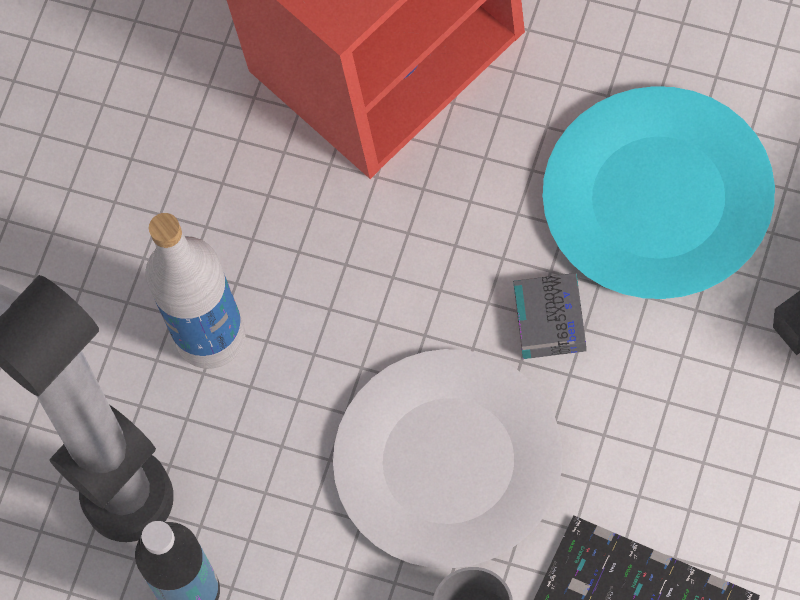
Input: What is the depth value of the bottle at <193, 296>? [feet] Just the number.
Output: 9.4
Input: Depth estimate for the plate at <447, 458>, please. [feet] Just the number.
Output: 9.8
Input: Tell me the distance from the viewpoint to the point at <589, 236>. [feet] Just the number.
Output: 10.0
Input: Determine whether the point at <463, 445> is positioned at a distance of less than 5 feet from the camera. Yes or no?
Output: no
Input: Report the depth value at the point at <171, 325>. [feet] Just the number.
Output: 9.7
Input: Find the depth of the box at <549, 316>. [feet] Just the number.
Output: 9.9
Input: From where this photo was taken, how far away is the point at <351, 11>? [feet] Just the number.
Output: 9.3
Input: How far does the camera sit from the point at <378, 62>? [feet] Just the number.
Output: 9.8
